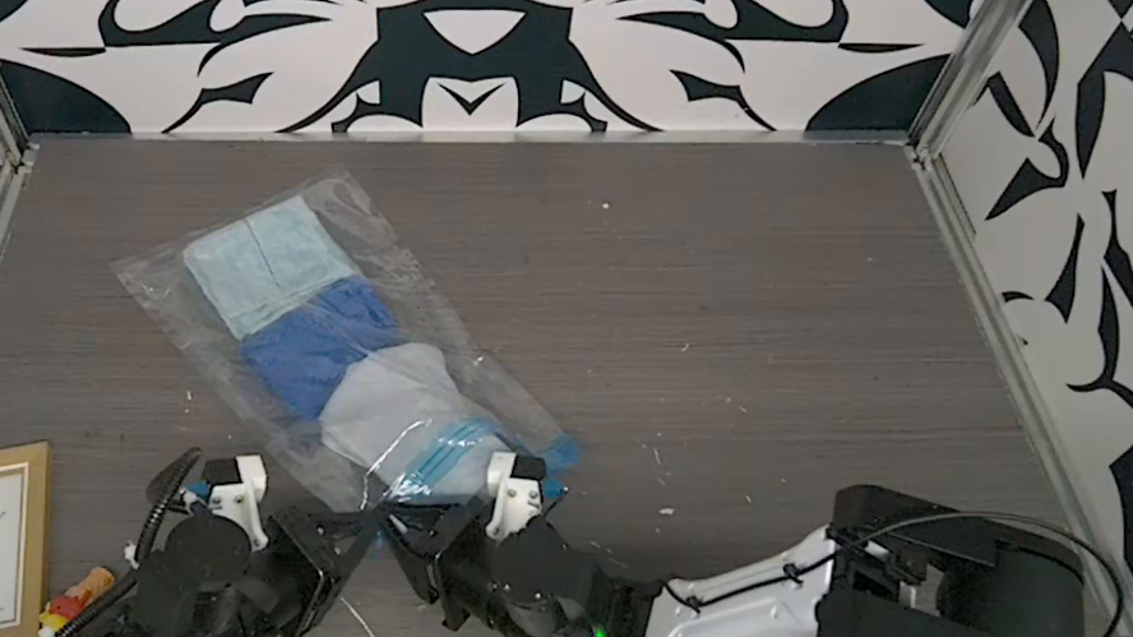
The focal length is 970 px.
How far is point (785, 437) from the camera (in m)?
0.97
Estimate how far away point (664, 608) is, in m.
0.64
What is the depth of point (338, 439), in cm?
92.0
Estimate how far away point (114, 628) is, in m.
0.66
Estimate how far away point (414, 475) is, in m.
0.83
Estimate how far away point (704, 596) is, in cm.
60.1
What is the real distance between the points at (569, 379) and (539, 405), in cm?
5.8
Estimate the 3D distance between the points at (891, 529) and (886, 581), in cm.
4.7
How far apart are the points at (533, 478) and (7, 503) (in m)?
0.50
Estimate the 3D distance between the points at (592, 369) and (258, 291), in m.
0.37
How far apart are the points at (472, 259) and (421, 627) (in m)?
0.42
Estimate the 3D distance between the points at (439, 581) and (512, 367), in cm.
31.4
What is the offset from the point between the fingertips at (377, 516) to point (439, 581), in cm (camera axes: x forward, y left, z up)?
-8.8, -5.2, -2.5
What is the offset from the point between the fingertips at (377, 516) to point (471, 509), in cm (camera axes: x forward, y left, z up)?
-7.3, -7.7, 2.6
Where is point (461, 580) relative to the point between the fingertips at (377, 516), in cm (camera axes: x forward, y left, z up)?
-8.4, -6.9, -2.5
